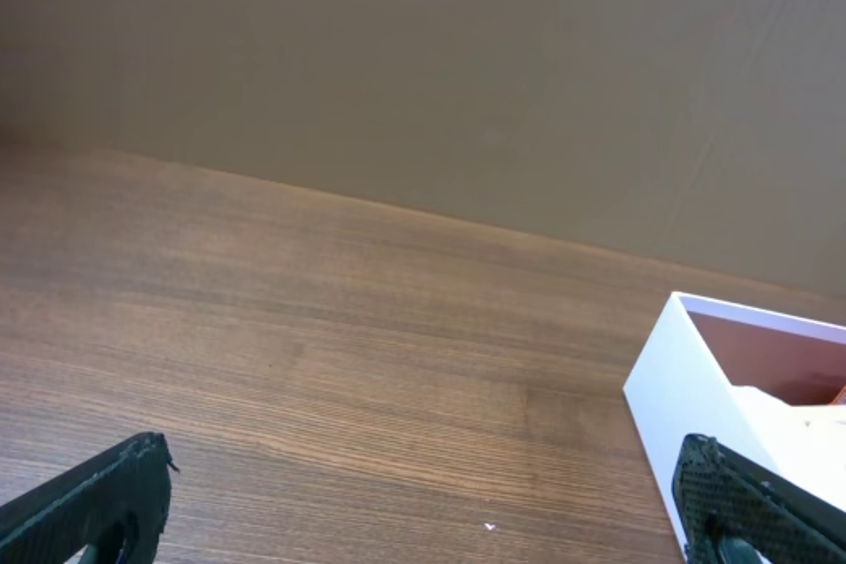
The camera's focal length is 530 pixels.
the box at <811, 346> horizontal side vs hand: right
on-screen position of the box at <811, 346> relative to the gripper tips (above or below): above
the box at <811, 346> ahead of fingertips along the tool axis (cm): 23.9
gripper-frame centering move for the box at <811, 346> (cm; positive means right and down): [27.3, 13.7]
